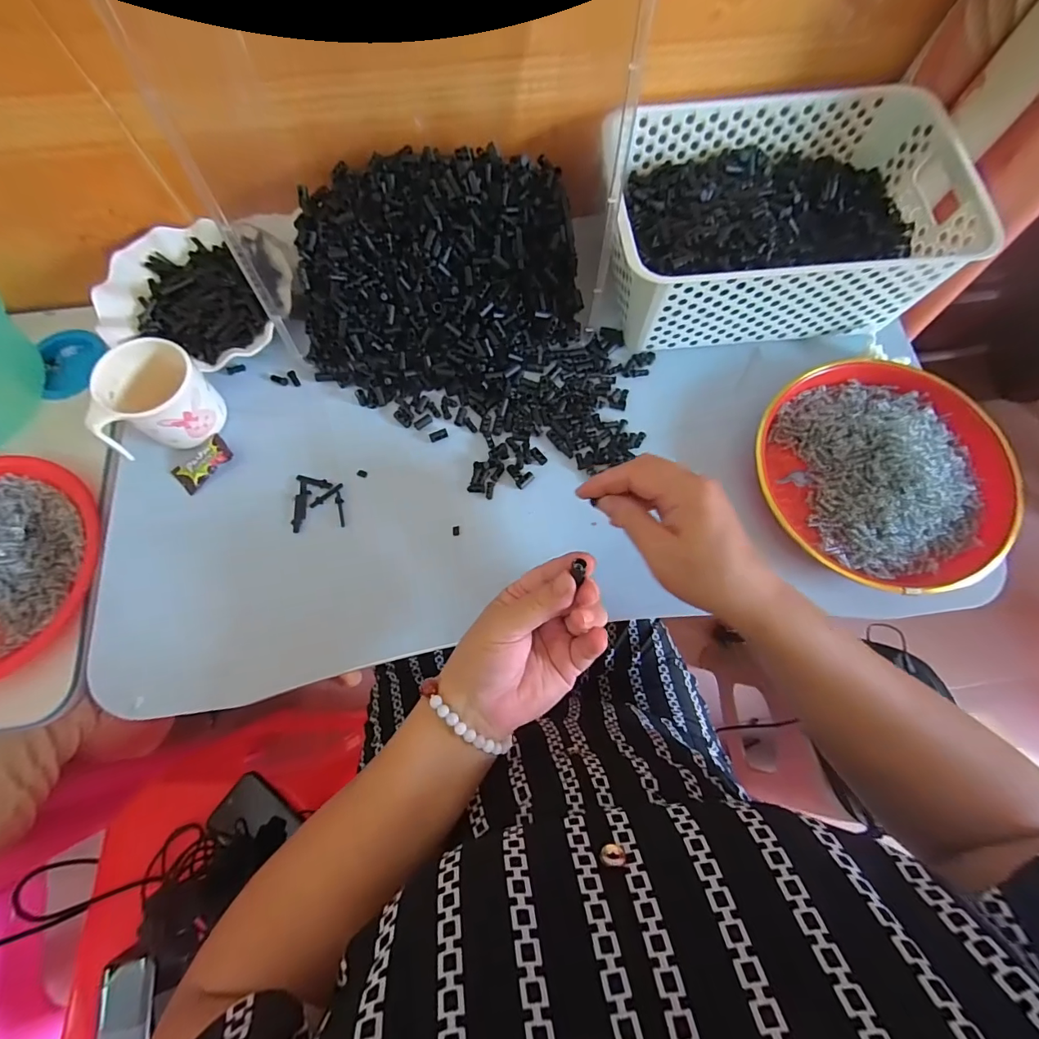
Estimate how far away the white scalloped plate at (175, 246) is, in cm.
46.6
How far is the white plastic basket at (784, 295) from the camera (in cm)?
45.2
